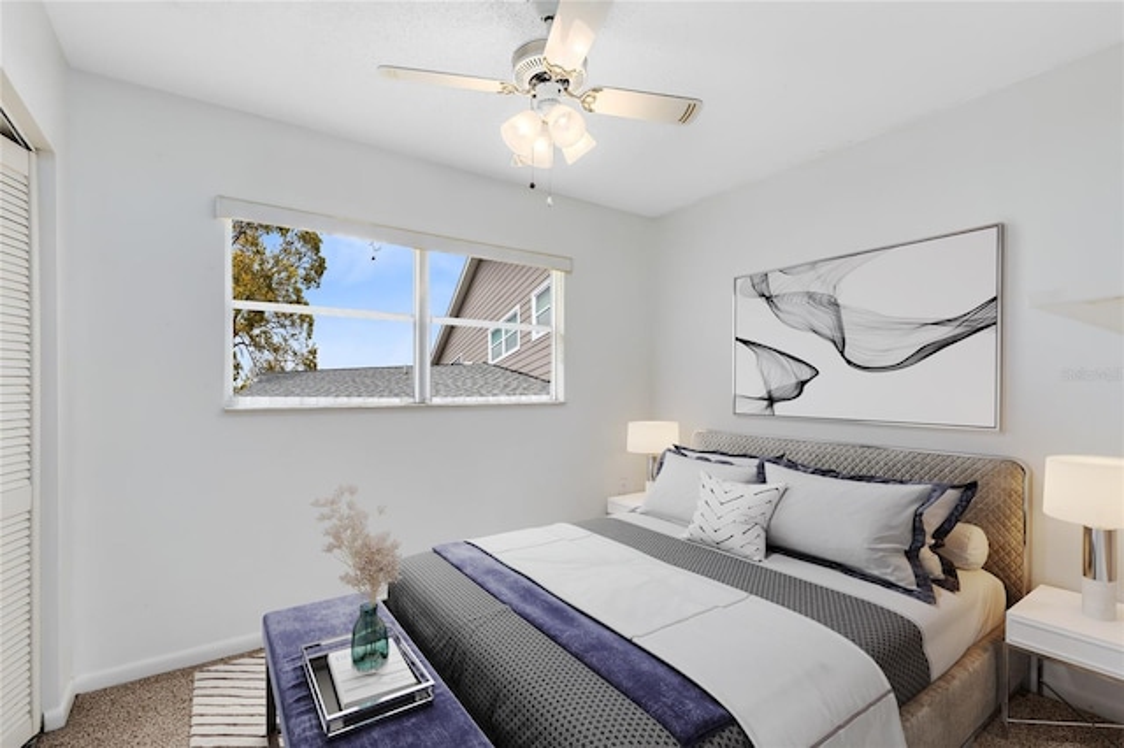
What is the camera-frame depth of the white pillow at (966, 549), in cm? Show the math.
Edge pixels: (949, 533), (985, 563)
True span across the view ≈ 19.9 cm
Span in the image = √((985 - 949)² + (563 - 533)²) = 47 px
Focal length ≈ 520 px
Distance = focal length × true span / span in the image = 520 × 19.9 / 47 = 220.2 cm
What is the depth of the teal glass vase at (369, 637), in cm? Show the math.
Edge pixels: (369, 602), (369, 672)
True span across the view ≈ 20.3 cm
Span in the image = 672 - 602 = 70 px
Distance = focal length × true span / span in the image = 520 × 20.3 / 70 = 150.8 cm
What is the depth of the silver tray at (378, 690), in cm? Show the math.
Edge pixels: (315, 711), (433, 676)
True span across the view ≈ 32.3 cm
Span in the image = √((433 - 315)² + (711 - 676)²) = 123 px
Distance = focal length × true span / span in the image = 520 × 32.3 / 123 = 136.6 cm
